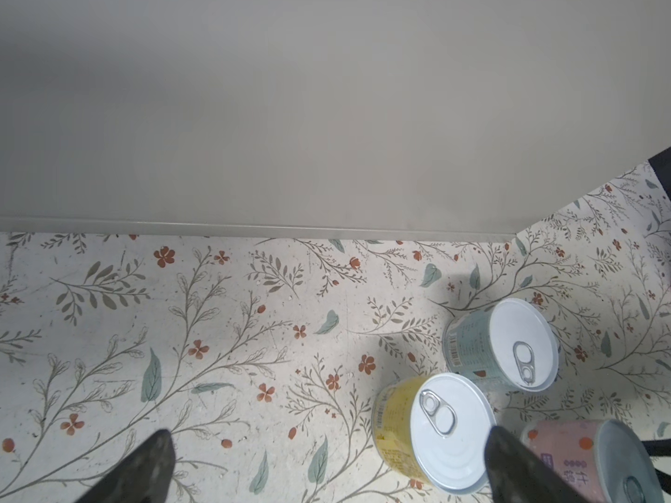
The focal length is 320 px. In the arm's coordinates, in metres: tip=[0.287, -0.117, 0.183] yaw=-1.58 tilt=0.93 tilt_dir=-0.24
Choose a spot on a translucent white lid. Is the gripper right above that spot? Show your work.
Translucent white lid: pixel (453, 420)
Going straight down, the gripper lands at: (259, 429)
Gap right in the picture ~ 0.133 m
Gap up in the picture ~ 0.005 m
Picture right, in the arm's axes = (cos(yaw), sin(yaw)) = (cos(-1.58), sin(-1.58)) = (-0.009, -1.000)
Picture up, in the arm's axes = (-sin(yaw), cos(yaw)) = (1.000, -0.009)
Move = gap right * picture right + gap up * picture up = 0.133 * (-0.009, -1.000) + 0.005 * (1.000, -0.009) = (0.004, -0.133) m
New position = tip + move = (0.287, -0.117) + (0.004, -0.133) = (0.291, -0.250) m
Length of the move = sqrt(0.004**2 + (-0.133)**2) = 0.133 m
Lined up (within 0.02 m)? 0.133 >= 0.02, so no
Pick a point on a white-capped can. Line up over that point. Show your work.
White-capped can: pixel (500, 344)
Going straight down, the gripper lands at: (259, 429)
Gap right in the picture ~ 0.189 m
Gap up in the picture ~ 0.059 m
Picture right, in the arm's axes = (cos(yaw), sin(yaw)) = (cos(-1.58), sin(-1.58)) = (-0.009, -1.000)
Picture up, in the arm's axes = (-sin(yaw), cos(yaw)) = (1.000, -0.009)
Move = gap right * picture right + gap up * picture up = 0.189 * (-0.009, -1.000) + 0.059 * (1.000, -0.009) = (0.057, -0.190) m
New position = tip + move = (0.287, -0.117) + (0.057, -0.190) = (0.344, -0.307) m
Length of the move = sqrt(0.057**2 + (-0.190)**2) = 0.198 m
Lined up before the move (within 0.02 m)? 0.198 >= 0.02, so no
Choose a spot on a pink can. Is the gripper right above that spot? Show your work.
Pink can: pixel (593, 453)
Going straight down, the gripper lands at: (259, 429)
Gap right in the picture ~ 0.233 m
Gap up in the picture ~ -0.017 m
Picture right, in the arm's axes = (cos(yaw), sin(yaw)) = (cos(-1.58), sin(-1.58)) = (-0.009, -1.000)
Picture up, in the arm's axes = (-sin(yaw), cos(yaw)) = (1.000, -0.009)
Move = gap right * picture right + gap up * picture up = 0.233 * (-0.009, -1.000) + (-0.017) * (1.000, -0.009) = (-0.019, -0.233) m
New position = tip + move = (0.287, -0.117) + (-0.019, -0.233) = (0.268, -0.350) m
Length of the move = sqrt((-0.019)**2 + (-0.233)**2) = 0.234 m
Lined up (within 0.02 m)? 0.234 >= 0.02, so no
